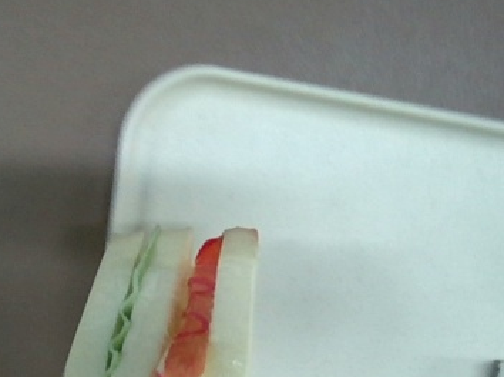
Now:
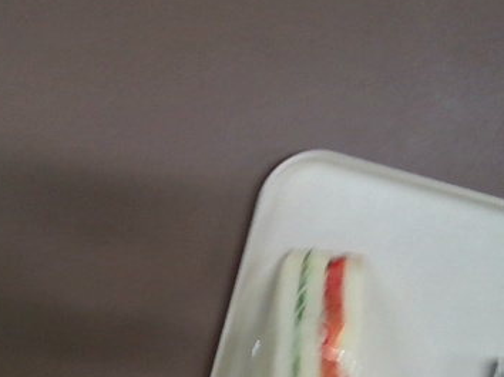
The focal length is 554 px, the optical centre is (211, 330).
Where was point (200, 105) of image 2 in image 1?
[15, 14]
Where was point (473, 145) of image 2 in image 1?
[436, 41]
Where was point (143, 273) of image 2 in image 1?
out of view
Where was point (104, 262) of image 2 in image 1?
out of view
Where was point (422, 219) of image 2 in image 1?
[368, 162]
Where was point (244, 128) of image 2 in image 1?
[86, 44]
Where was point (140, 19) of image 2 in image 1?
out of view
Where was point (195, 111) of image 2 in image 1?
[10, 23]
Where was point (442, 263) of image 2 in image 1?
[405, 227]
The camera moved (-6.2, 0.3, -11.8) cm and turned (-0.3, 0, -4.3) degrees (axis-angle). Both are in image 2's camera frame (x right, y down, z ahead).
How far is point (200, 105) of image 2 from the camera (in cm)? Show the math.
In image 1: (15, 14)
Lens distortion: small
Without the rotation = (15, 14) rotated by (0.3, 0, 4.3) degrees = (39, -4)
Shift in x = 39 − 200 = -161 px
Pixels from centre = 39 − 211 = -172 px
Depth = (focal length × move right − pixels from centre × move ahead) ÷ shift = (554 × (-6.2) − (-172) × (-11.8)) ÷ (-161) = (-3434.8 − 2029.6) ÷ (-161) = -5464.4 ÷ (-161) = 33.9 cm
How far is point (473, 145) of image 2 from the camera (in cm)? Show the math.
In image 1: (436, 41)
Lens distortion: small
Without the rotation = (436, 41) rotated by (0.3, 0, 4.3) degrees = (458, 55)
Shift in y = 55 − 145 = -90 px
Pixels from centre = 55 − 330 = -275 px
Depth = (focal length × move down − pixels from centre × move ahead) ÷ shift = (554 × 0.3 − (-275) × (-11.8)) ÷ (-90) = (166.2 − 3245) ÷ (-90) = -3078.8 ÷ (-90) = 34.2 cm
